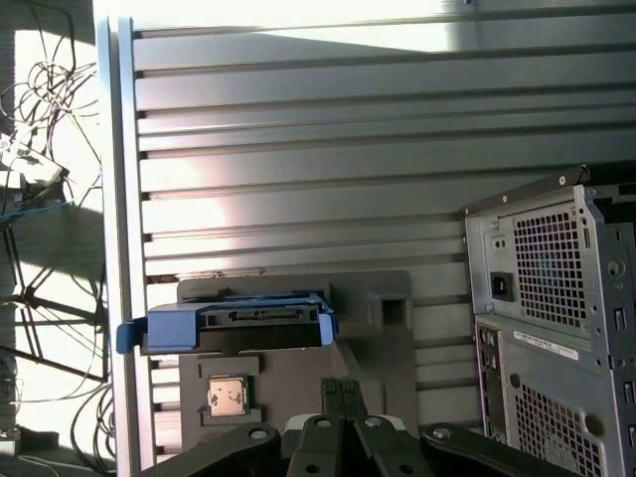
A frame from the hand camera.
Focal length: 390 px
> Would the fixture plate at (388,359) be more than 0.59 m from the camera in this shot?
nope
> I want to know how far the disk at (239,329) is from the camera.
0.217 m
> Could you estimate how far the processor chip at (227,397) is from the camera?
0.347 m
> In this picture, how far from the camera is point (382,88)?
0.384 m
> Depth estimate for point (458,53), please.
0.388 m
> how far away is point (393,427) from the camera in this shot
0.108 m
